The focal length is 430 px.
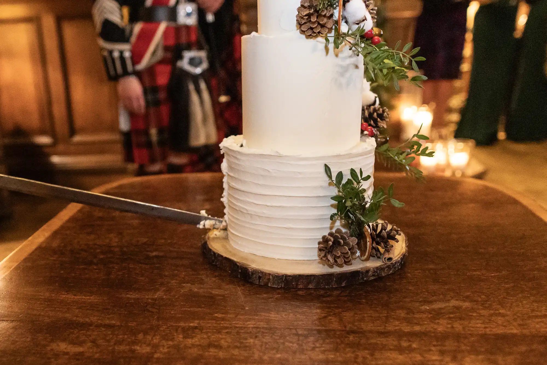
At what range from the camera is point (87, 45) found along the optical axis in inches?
90.0

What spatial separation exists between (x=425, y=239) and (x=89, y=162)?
2.12m

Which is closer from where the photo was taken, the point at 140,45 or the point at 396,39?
the point at 140,45

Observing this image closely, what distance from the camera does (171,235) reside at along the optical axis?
803 millimetres

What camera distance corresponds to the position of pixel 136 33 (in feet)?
4.07

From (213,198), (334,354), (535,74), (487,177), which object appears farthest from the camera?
(487,177)

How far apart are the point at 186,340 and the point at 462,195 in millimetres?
755

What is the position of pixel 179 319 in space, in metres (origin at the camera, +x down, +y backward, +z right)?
(0.16, -0.52, -0.11)

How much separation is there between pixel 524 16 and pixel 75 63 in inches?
85.3

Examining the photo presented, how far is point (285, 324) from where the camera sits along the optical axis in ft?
1.68

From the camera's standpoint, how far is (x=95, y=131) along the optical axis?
242 centimetres

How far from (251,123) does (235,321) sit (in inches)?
11.8

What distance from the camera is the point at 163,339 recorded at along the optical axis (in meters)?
0.48

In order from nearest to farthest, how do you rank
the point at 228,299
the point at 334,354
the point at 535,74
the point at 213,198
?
the point at 334,354 < the point at 228,299 < the point at 213,198 < the point at 535,74

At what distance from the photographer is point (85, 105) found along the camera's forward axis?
7.79 ft

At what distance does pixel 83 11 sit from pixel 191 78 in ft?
4.23

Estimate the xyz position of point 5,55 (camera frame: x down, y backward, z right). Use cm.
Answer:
(-67, -230, -142)

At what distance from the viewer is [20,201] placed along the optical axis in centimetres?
213

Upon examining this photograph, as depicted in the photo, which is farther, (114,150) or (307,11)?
(114,150)

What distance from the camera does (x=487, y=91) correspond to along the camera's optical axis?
6.27 feet

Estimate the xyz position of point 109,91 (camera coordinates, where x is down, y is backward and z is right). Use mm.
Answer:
(-494, -2354, -889)

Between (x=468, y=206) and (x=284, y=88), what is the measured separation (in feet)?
1.79
